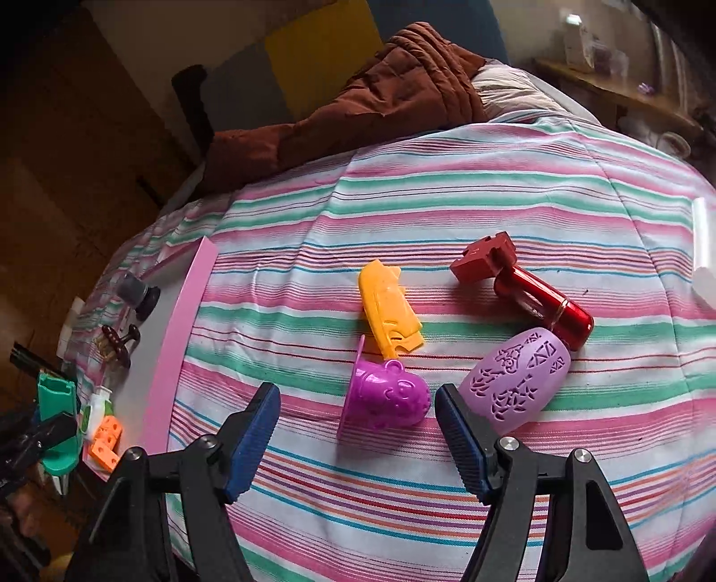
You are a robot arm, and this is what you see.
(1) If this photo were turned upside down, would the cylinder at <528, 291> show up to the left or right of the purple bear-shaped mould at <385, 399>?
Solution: Left.
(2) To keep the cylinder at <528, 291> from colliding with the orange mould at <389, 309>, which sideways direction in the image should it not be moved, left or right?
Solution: Left.
